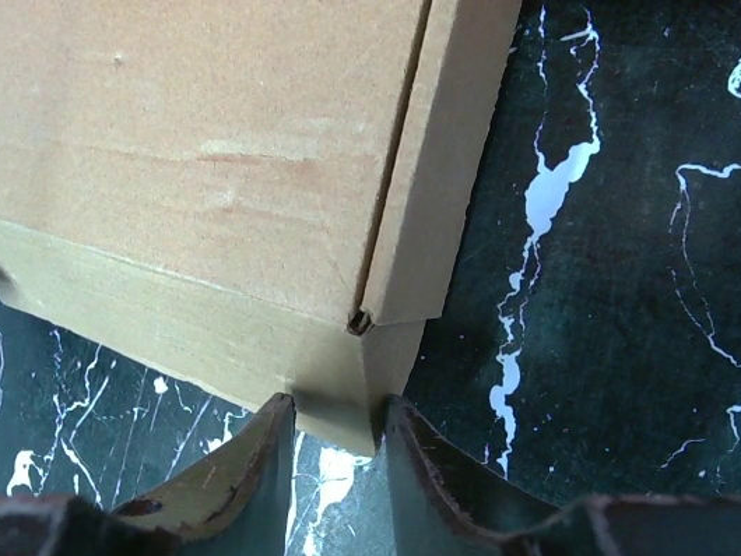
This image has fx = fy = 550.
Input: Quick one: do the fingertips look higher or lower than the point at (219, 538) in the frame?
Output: Higher
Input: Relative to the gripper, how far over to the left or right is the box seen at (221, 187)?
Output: Left: 2.8 cm
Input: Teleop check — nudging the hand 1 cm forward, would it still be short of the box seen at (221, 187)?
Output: Yes
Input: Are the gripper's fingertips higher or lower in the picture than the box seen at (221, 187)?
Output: Lower
